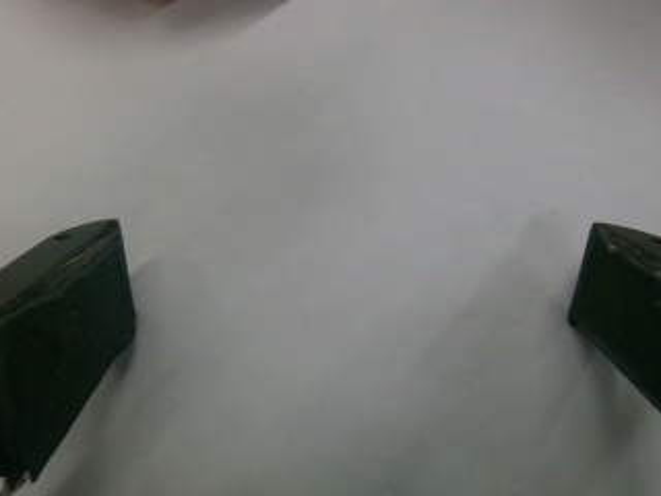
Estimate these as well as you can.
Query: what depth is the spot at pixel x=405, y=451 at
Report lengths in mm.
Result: 86mm.
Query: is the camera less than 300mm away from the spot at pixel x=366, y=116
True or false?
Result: True.
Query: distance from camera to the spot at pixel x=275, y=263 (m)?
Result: 0.101m.
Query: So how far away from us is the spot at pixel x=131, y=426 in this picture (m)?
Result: 0.086m.
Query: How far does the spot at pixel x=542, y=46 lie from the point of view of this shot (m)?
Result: 0.131m.
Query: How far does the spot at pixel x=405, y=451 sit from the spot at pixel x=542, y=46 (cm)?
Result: 11.7cm.
